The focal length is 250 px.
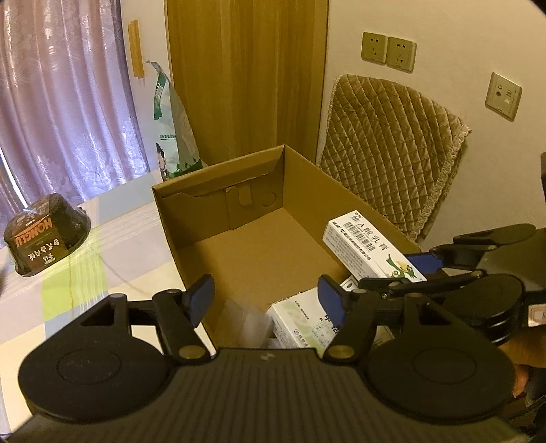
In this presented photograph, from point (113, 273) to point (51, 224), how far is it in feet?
0.535

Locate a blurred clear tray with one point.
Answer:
(251,322)

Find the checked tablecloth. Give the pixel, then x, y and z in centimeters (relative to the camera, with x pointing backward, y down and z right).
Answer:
(113, 249), at (-39.6, 5.7, -27.7)

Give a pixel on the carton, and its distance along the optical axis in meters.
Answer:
(259, 252), 0.397 meters

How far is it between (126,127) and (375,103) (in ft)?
3.947

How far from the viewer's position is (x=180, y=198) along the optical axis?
342 millimetres

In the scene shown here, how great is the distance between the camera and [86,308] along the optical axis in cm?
30.3

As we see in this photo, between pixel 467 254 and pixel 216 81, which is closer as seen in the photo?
pixel 467 254

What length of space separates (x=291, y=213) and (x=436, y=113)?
42.4 centimetres

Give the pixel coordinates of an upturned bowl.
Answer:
[44, 235]

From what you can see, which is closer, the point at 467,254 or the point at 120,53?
the point at 467,254

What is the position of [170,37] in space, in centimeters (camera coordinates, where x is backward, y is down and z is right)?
(-41.8, -39.0, -21.0)

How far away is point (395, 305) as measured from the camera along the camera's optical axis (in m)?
0.086

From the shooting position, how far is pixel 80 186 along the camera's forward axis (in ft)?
3.845

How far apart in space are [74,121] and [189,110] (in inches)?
36.74

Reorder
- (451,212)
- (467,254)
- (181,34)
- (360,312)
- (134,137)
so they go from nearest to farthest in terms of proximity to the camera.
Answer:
1. (360,312)
2. (467,254)
3. (181,34)
4. (451,212)
5. (134,137)

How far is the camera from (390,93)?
0.549m

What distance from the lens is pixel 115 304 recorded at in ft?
0.264

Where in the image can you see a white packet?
(300,324)

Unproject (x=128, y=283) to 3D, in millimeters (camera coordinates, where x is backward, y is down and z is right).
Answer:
(-347, 103, -217)

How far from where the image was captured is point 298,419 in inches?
1.52

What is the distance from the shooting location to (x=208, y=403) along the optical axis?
0.139 feet
